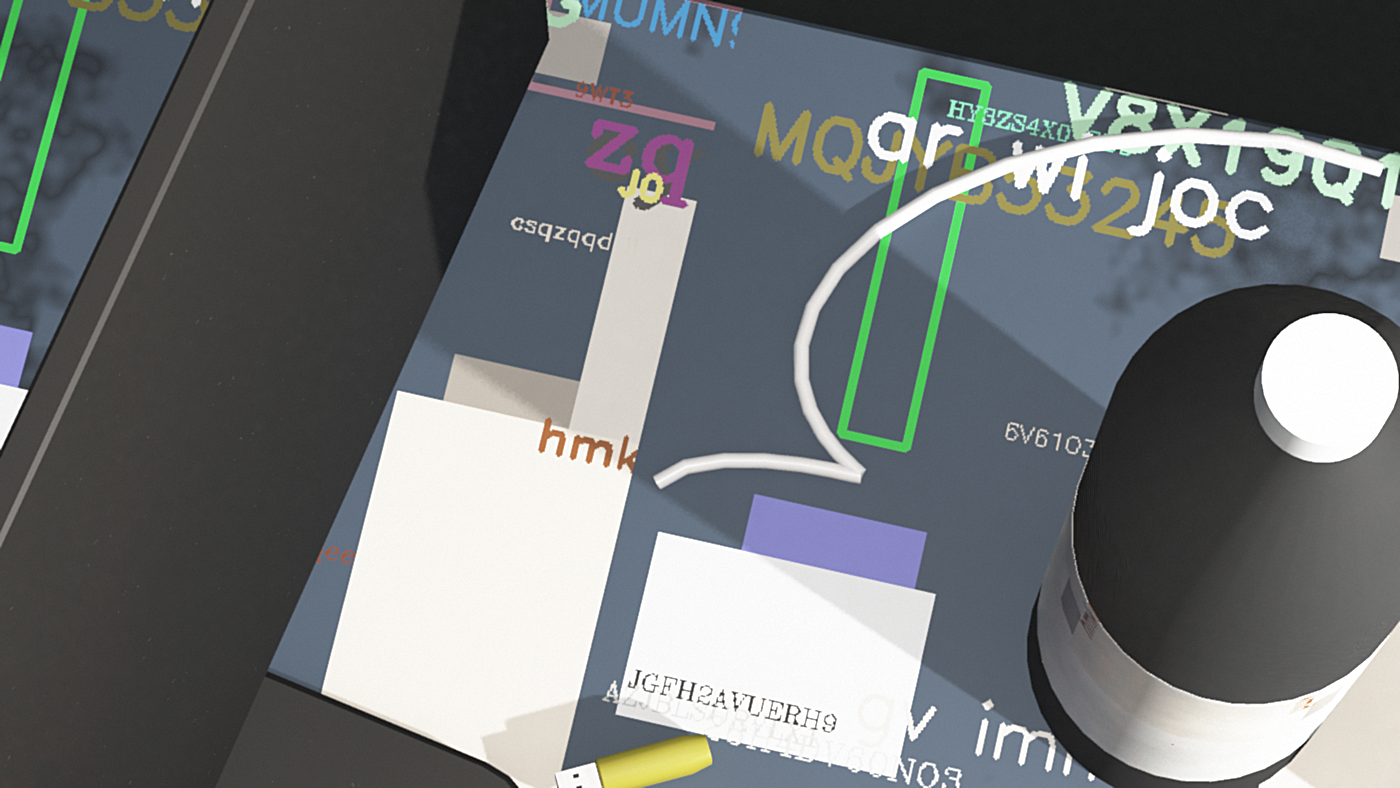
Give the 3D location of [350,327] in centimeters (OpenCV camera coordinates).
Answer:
(-8.7, -1.7, 115.1)

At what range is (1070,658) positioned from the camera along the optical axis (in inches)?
48.42

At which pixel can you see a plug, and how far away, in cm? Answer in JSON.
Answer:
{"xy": [641, 765], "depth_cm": 130.0}

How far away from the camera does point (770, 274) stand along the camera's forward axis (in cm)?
135.0

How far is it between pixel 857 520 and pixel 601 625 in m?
0.080

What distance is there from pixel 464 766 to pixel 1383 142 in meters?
0.901

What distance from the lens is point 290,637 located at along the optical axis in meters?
1.322

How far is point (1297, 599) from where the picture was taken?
3.524 ft

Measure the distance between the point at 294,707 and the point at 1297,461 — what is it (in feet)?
1.231

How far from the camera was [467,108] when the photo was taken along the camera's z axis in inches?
46.92

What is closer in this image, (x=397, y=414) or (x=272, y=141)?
(x=272, y=141)

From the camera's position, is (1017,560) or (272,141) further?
(1017,560)

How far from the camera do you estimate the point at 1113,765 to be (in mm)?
1286

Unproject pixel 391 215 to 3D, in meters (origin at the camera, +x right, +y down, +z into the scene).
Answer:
(-0.076, -0.044, 1.145)

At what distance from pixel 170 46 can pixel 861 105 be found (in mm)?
205

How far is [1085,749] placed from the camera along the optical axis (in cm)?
129.2

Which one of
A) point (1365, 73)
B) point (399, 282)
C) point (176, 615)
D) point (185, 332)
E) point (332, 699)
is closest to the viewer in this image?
point (185, 332)

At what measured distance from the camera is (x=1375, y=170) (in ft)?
4.443
